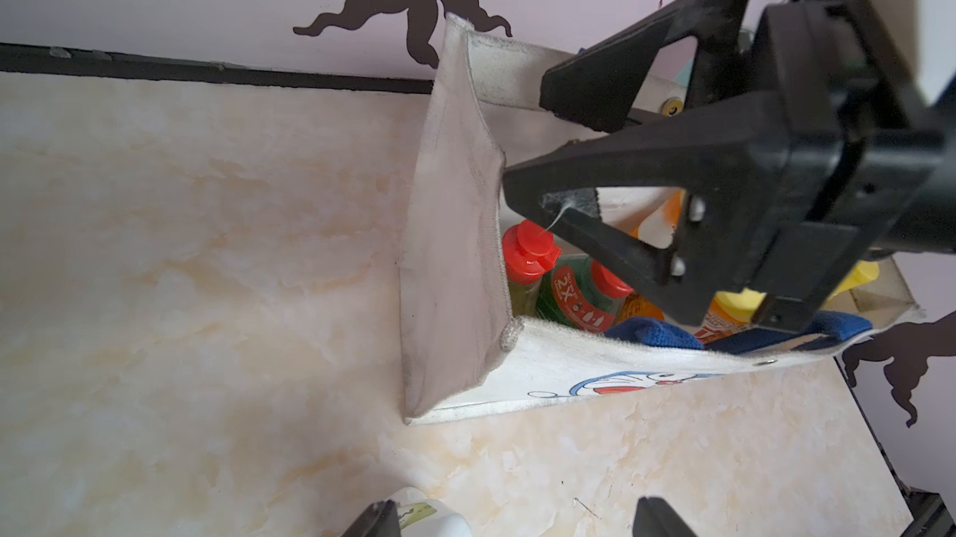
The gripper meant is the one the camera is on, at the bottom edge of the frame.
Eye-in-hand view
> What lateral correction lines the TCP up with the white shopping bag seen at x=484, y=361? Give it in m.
0.012m left.
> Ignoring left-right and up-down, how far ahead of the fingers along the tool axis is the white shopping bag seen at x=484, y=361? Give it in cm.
7.4cm.
